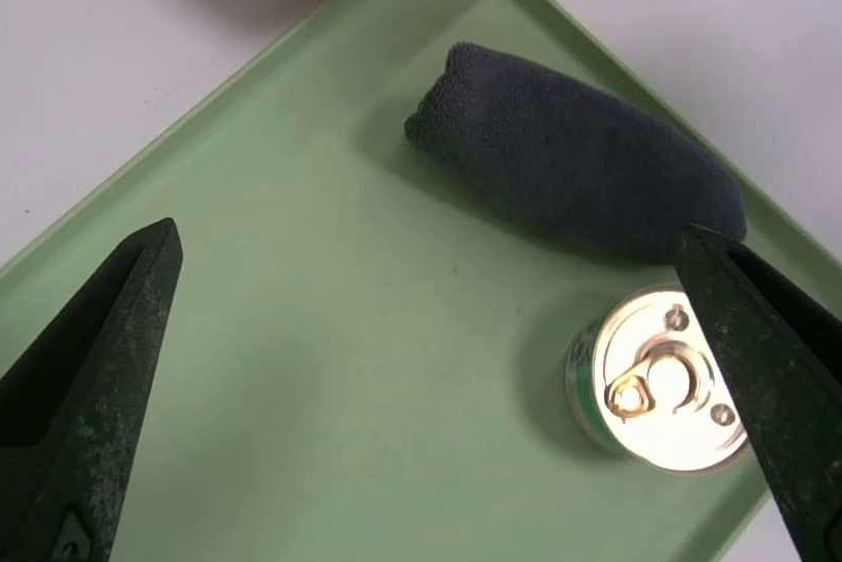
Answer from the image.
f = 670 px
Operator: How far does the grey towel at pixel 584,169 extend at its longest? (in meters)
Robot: Probably 0.126 m.
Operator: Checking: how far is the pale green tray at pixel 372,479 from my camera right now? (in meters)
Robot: I'd estimate 0.255 m.
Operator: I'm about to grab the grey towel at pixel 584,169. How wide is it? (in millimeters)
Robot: Around 56 mm across.
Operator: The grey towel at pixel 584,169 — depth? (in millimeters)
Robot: I'd say 237 mm.
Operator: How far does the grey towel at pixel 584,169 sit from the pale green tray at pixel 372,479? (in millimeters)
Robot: That's roughly 140 mm.
